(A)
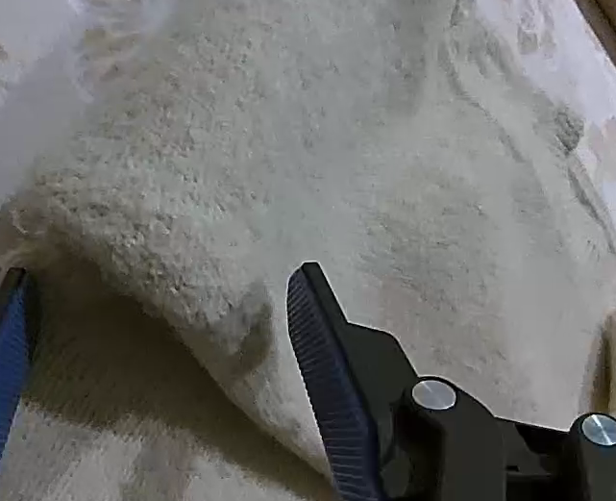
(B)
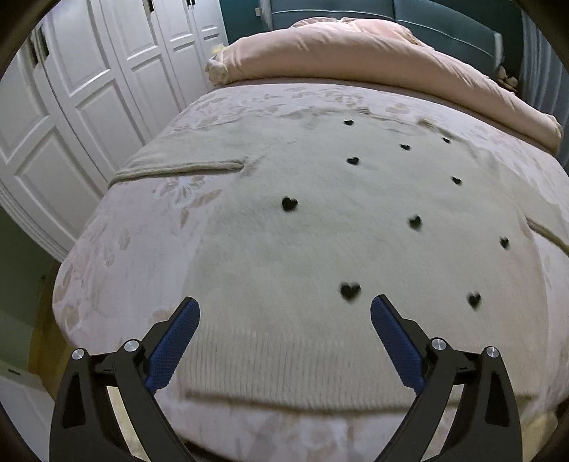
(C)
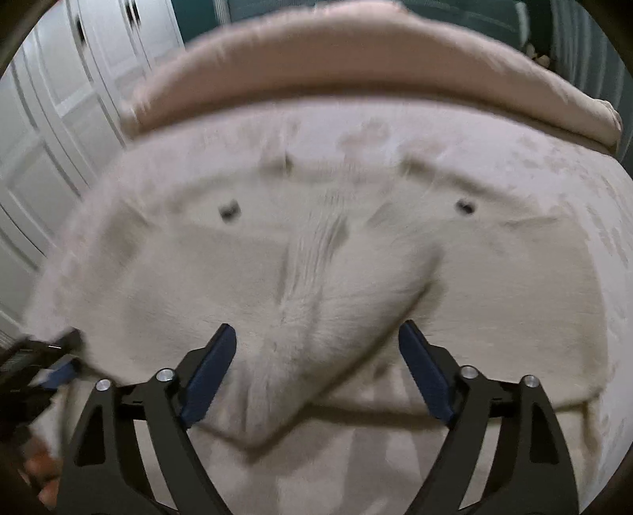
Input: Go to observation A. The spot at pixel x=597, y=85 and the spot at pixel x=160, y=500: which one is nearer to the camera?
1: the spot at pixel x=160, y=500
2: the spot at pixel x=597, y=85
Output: 1
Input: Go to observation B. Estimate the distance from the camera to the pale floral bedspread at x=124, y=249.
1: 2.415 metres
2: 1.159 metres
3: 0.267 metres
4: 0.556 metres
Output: 3
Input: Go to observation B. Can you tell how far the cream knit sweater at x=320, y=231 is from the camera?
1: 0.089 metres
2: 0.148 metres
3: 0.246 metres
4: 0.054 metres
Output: 3
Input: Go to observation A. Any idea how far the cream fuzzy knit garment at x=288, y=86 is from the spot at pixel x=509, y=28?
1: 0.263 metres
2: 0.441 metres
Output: 1
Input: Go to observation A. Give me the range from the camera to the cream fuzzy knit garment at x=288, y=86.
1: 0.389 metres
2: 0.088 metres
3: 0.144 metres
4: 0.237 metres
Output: 3
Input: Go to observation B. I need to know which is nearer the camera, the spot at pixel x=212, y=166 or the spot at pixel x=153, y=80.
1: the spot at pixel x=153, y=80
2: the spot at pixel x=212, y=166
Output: 2
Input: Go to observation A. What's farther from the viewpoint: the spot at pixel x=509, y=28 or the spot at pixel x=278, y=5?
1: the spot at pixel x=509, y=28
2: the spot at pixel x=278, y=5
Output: 1
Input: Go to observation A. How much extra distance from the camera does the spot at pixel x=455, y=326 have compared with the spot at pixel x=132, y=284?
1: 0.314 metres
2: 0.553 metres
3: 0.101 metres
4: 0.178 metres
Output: 3
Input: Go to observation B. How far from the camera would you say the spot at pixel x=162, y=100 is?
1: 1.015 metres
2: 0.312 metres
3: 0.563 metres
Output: 1
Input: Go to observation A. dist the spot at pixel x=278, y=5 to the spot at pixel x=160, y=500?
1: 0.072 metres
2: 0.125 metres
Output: 2
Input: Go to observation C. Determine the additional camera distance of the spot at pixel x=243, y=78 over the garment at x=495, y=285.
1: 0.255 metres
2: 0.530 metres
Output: 1
